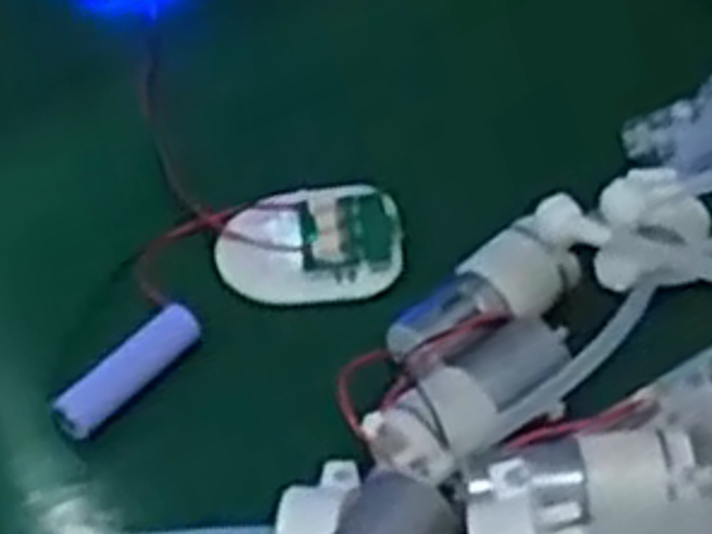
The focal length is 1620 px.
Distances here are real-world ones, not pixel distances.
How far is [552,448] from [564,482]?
11 millimetres

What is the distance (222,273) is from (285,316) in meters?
0.027

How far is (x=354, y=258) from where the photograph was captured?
0.510 m

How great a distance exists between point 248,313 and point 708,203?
0.469 ft

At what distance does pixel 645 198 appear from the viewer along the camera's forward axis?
448mm

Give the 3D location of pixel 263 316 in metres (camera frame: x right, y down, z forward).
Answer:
(-0.029, 0.015, 0.505)

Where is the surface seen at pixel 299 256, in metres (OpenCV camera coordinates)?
(-0.018, -0.003, 0.514)

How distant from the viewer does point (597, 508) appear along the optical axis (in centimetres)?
40.9

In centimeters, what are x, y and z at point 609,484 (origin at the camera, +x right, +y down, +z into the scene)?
(6.4, 5.5, 41.1)

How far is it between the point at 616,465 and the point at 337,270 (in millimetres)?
130

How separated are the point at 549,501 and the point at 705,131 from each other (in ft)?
0.556

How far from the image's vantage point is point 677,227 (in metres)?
0.480

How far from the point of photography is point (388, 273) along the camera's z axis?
51.2cm

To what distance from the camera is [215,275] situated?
515 mm

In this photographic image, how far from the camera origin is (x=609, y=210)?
0.450 metres

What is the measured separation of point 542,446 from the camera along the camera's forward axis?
1.375ft

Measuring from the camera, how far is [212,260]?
20.41 inches

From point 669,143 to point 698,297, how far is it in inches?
3.51
